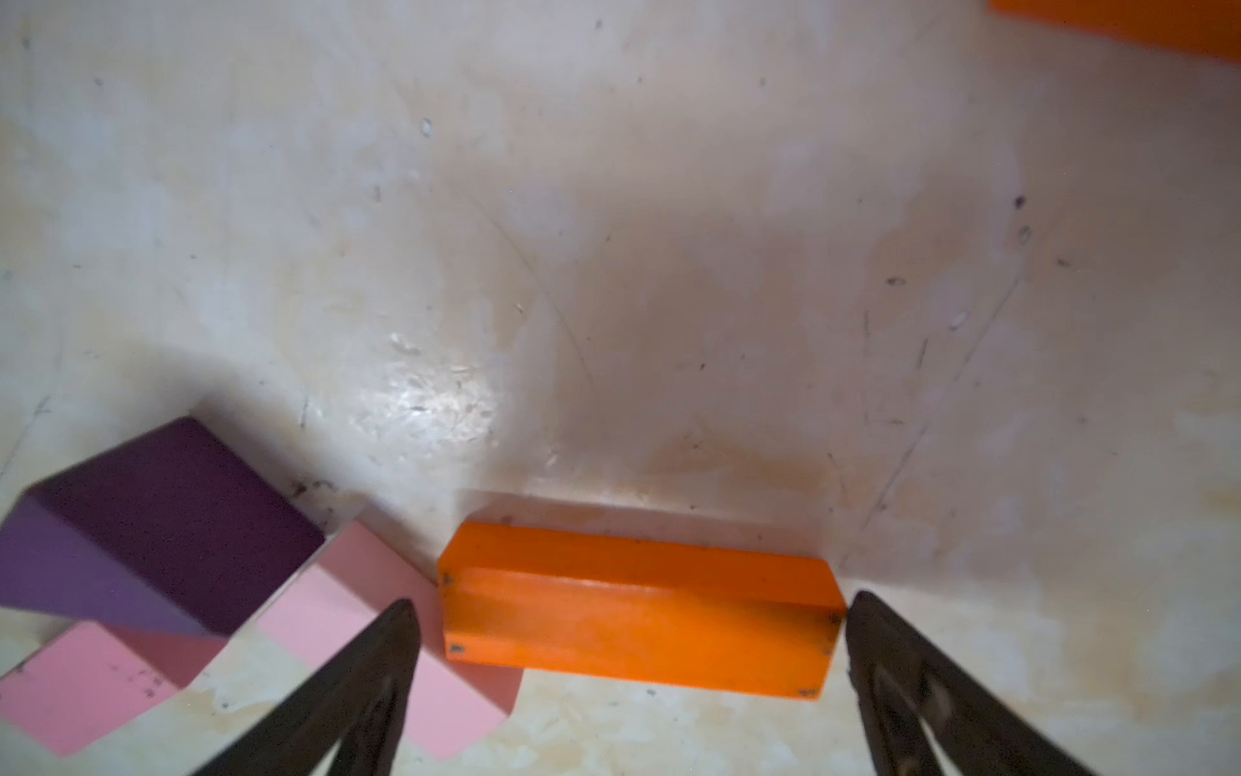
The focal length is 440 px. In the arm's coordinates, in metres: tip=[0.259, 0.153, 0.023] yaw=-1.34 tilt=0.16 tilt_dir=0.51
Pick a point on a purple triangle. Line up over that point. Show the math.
Purple triangle: pixel (154, 524)
Where the gripper would land: (622, 625)
Error right in the image ≈ -0.094 m
Error up in the image ≈ 0.025 m
Image right, in the arm's axes = (cos(yaw), sin(yaw)) = (cos(-1.34), sin(-1.34)) = (0.229, -0.973)
Image up, in the arm's axes = (-sin(yaw), cos(yaw)) = (0.973, 0.229)
Move = error right × image right + error up × image up = -0.094 × (0.229, -0.973) + 0.025 × (0.973, 0.229) = (0.003, 0.097) m
Goal = tip + move = (0.259, 0.153) + (0.003, 0.097) = (0.262, 0.250) m
Length of the move = √(0.003² + 0.097²) = 0.097 m
Lined up before moving (within 0.02 m)? 0.097 ≥ 0.02, so no
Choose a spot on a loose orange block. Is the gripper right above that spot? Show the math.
Loose orange block: pixel (637, 617)
Where the gripper would land: (622, 625)
Error right in the image ≈ 0.004 m
Error up in the image ≈ 0.002 m
Image right, in the arm's axes = (cos(yaw), sin(yaw)) = (cos(-1.34), sin(-1.34)) = (0.229, -0.973)
Image up, in the arm's axes = (-sin(yaw), cos(yaw)) = (0.973, 0.229)
Move = error right × image right + error up × image up = 0.004 × (0.229, -0.973) + 0.002 × (0.973, 0.229) = (0.003, -0.003) m
Goal = tip + move = (0.259, 0.153) + (0.003, -0.003) = (0.262, 0.150) m
Length of the move = √(0.003² + (-0.003)²) = 0.004 m
Lined up (within 0.02 m)? 0.004 < 0.02, so yes
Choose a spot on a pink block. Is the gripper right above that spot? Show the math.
Pink block: pixel (444, 705)
Where the gripper would land: (622, 625)
Error right in the image ≈ -0.045 m
Error up in the image ≈ -0.030 m
Image right, in the arm's axes = (cos(yaw), sin(yaw)) = (cos(-1.34), sin(-1.34)) = (0.229, -0.973)
Image up, in the arm's axes = (-sin(yaw), cos(yaw)) = (0.973, 0.229)
Move = error right × image right + error up × image up = -0.045 × (0.229, -0.973) + (-0.030) × (0.973, 0.229) = (-0.039, 0.037) m
Goal = tip + move = (0.259, 0.153) + (-0.039, 0.037) = (0.220, 0.190) m
Length of the move = √((-0.039)² + 0.037²) = 0.054 m
Lined up (within 0.02 m)? 0.054 ≥ 0.02, so no
